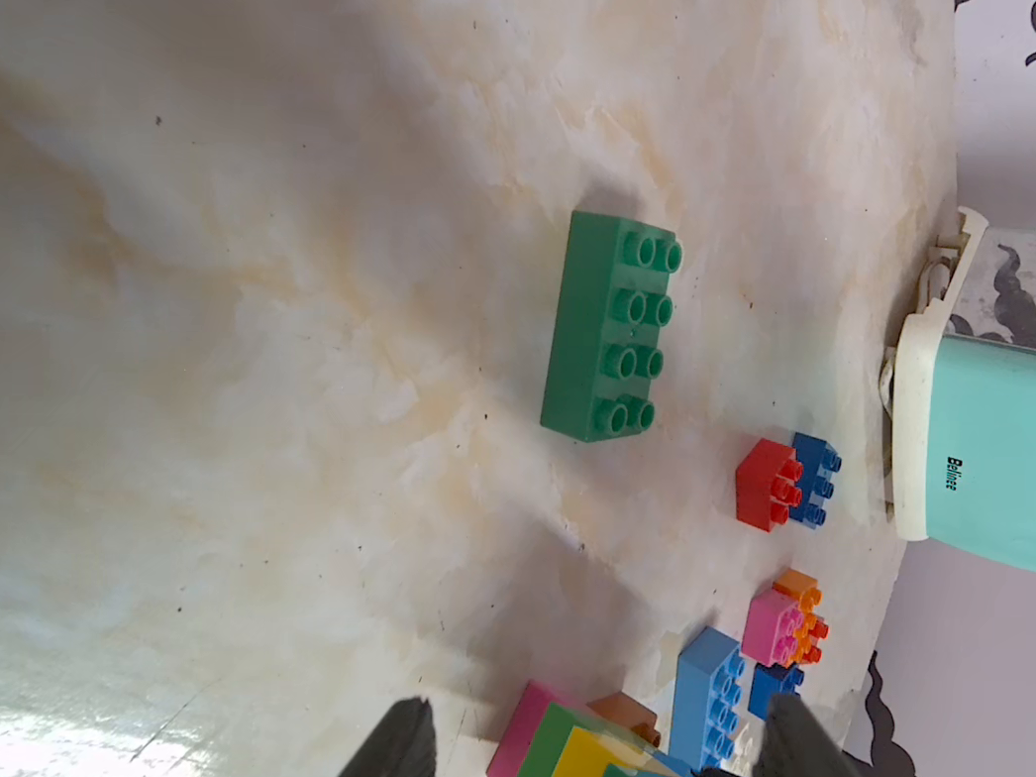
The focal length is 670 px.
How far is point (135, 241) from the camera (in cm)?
11.1
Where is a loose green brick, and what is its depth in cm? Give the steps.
Pixel: (610, 338)
Edges: (555, 320), (659, 339)
Span in the image = sqrt((659 - 555)^2 + (339 - 320)^2) = 106 px
Actual span ≈ 3.4 cm
Depth = focal length * actual span / span in the image = 670 * 3.4 / 106 = 21.5 cm
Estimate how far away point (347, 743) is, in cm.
17.0
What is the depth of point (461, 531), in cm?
18.7
